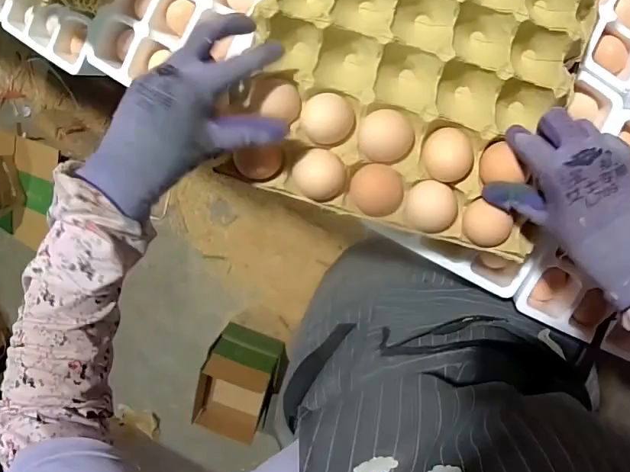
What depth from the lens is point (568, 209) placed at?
0.27 metres

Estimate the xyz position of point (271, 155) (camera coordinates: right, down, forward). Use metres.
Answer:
(-0.036, -0.065, 0.379)

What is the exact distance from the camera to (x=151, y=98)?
0.29 m

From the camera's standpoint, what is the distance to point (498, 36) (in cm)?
33.7

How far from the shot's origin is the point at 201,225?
1.47 meters

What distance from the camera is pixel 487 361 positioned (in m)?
0.36

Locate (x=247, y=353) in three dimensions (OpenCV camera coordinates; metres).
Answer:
(-0.222, 0.378, 1.463)

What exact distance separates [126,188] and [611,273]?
319mm

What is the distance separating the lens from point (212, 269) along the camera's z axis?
150.6cm

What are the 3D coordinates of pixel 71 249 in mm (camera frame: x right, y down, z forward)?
(-164, 13, 285)

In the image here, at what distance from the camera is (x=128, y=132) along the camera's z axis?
29.5cm

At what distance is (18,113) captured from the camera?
1550 mm

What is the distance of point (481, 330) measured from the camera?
39.1 centimetres
